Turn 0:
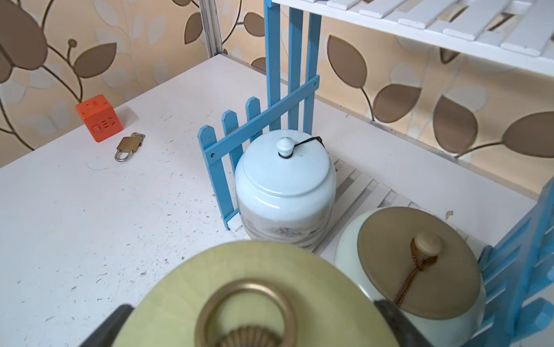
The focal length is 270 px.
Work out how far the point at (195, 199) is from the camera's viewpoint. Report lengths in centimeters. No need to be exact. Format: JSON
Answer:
{"estimate_cm": 45}
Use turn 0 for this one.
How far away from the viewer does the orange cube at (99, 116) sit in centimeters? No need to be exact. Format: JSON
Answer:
{"estimate_cm": 52}
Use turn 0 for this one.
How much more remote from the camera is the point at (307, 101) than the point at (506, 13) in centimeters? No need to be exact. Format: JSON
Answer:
{"estimate_cm": 21}
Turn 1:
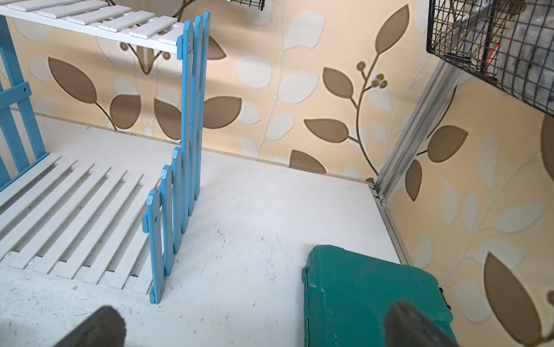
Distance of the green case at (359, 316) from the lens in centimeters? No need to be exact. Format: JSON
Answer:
{"estimate_cm": 35}
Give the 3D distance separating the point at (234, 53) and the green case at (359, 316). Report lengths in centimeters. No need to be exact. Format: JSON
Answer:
{"estimate_cm": 47}
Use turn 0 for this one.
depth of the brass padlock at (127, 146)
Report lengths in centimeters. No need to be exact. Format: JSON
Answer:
{"estimate_cm": 53}
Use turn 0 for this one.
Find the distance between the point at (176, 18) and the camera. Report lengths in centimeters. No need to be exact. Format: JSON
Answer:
{"estimate_cm": 72}
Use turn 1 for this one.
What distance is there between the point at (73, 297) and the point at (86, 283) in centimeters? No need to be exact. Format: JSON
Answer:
{"estimate_cm": 2}
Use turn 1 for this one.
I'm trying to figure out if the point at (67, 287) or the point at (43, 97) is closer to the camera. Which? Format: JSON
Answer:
{"estimate": "point at (67, 287)"}
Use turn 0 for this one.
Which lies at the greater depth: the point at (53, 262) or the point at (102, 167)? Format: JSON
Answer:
{"estimate": "point at (102, 167)"}
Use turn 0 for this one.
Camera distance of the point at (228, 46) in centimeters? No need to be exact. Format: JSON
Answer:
{"estimate_cm": 75}
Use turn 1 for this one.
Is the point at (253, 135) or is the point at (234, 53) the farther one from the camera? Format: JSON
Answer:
{"estimate": "point at (253, 135)"}
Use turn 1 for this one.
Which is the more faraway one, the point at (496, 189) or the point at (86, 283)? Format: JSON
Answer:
{"estimate": "point at (496, 189)"}
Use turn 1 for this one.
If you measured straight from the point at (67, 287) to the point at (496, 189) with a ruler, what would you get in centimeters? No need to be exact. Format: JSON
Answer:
{"estimate_cm": 60}
